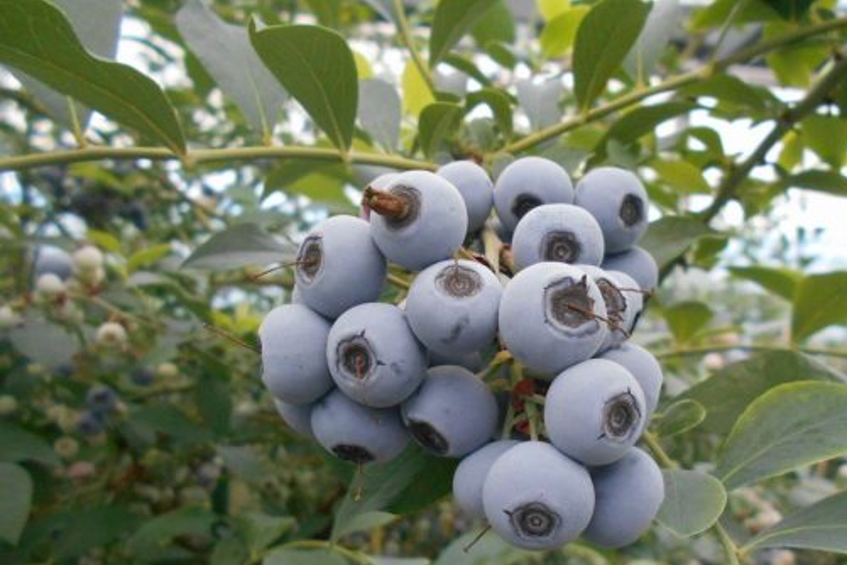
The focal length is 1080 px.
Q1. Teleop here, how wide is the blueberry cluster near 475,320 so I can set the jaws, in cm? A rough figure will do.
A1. I'd put it at 5 cm.

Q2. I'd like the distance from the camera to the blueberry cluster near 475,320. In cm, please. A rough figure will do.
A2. About 15 cm from the camera.

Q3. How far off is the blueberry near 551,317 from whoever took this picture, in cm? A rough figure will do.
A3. I'd say 15 cm.

